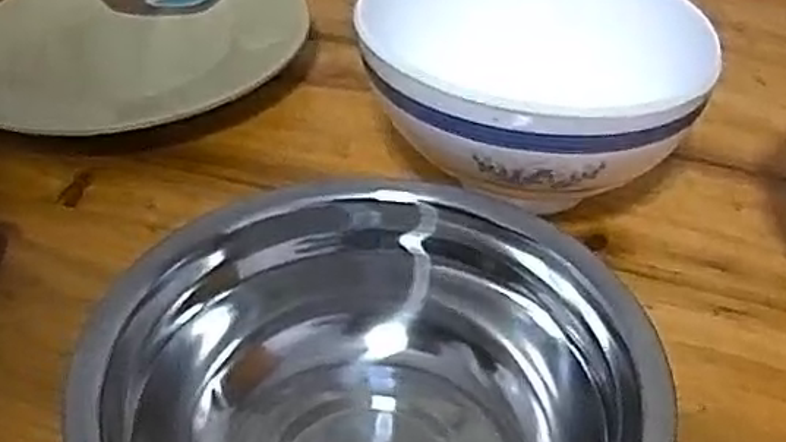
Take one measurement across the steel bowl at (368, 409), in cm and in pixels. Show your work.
True size: about 12.7 cm
Edge pixels: (63, 422), (675, 422)
Size in pixels = 675 - 63 = 612 px
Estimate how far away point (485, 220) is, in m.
0.221
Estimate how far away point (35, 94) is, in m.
0.330
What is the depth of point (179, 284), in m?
0.214
